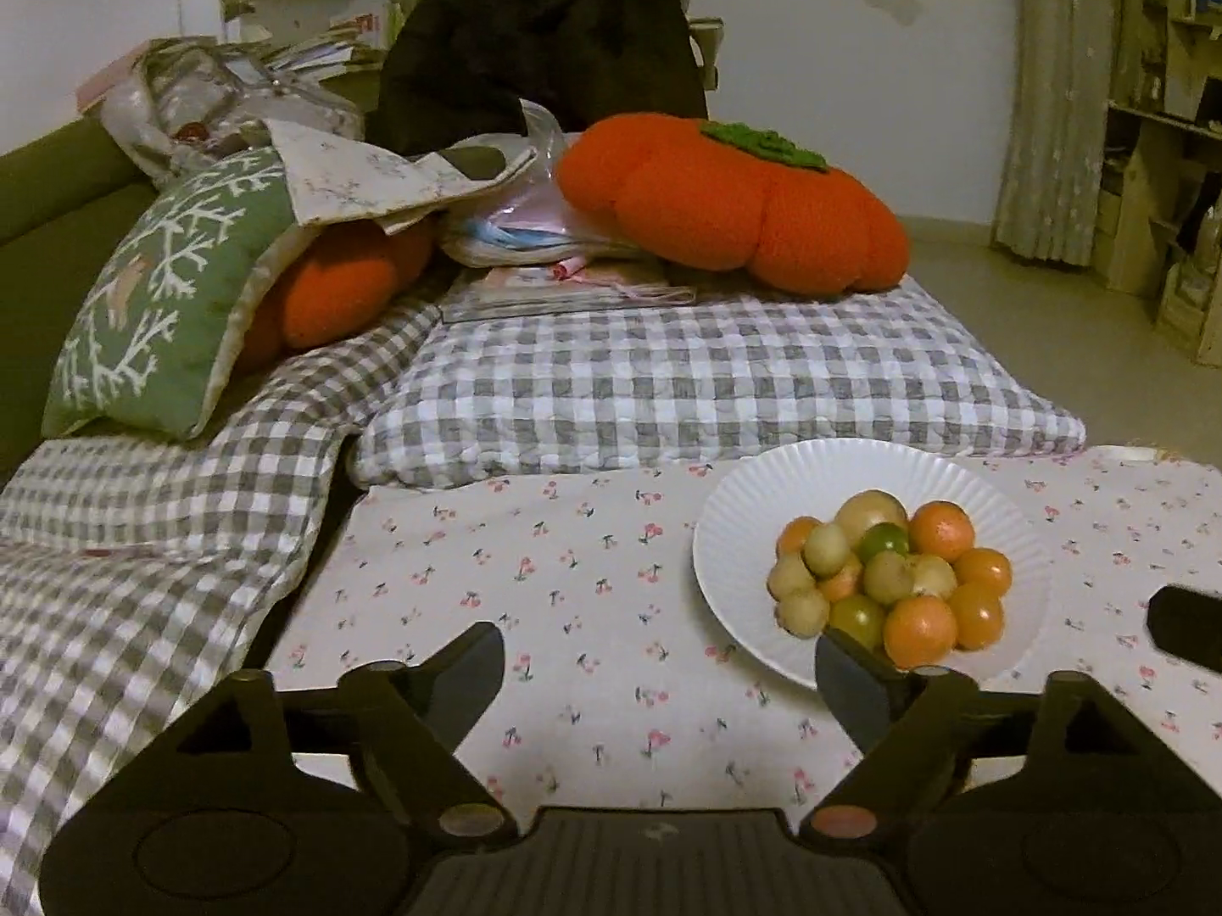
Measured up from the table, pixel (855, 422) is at 2.6 centimeters.
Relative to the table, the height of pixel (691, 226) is 14.2 centimeters.
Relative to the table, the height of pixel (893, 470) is 3.3 centimeters.
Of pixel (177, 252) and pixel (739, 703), pixel (739, 703) is lower.
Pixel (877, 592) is 5.6 centimeters above the table.
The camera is 29.4 centimeters above the table.
